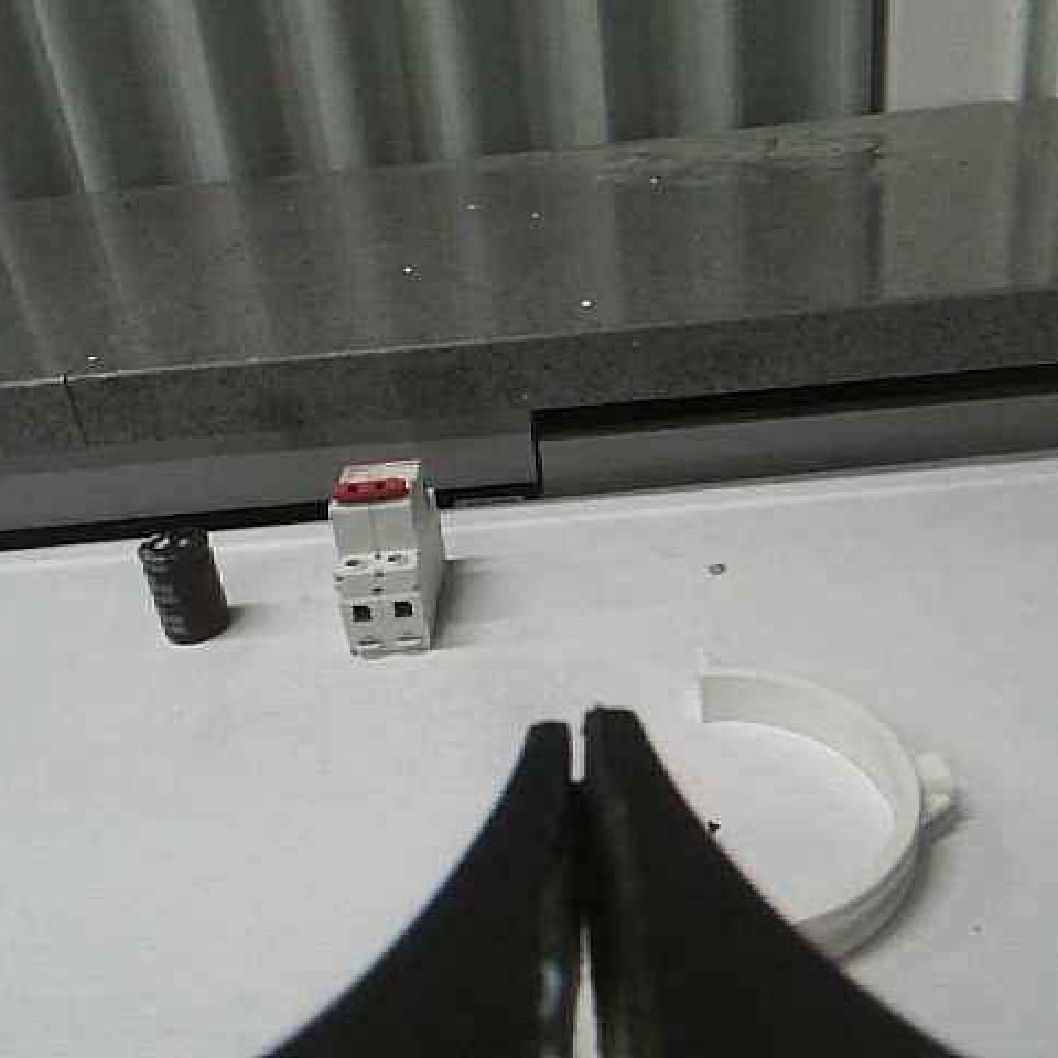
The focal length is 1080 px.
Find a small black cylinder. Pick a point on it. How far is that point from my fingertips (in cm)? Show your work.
Where the fingertips would meet: at (600, 801), depth ≈ 11.7 cm
Small black cylinder: at (179, 567), depth ≈ 47.8 cm
Forward = object depth - fingertip depth = 47.8 - 11.7 = 36.1 cm
Right of the fingertips ≈ -17.5 cm
Down from the fingertips ≈ -0.4 cm
Total distance = sqrt(forward^2 + right^2 + down^2) = sqrt(36.1^2 + (-17.5)^2 + (-0.4)^2) = 40.1 cm
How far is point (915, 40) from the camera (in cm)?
97.9
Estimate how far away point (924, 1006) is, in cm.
29.4
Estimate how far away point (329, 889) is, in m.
0.352
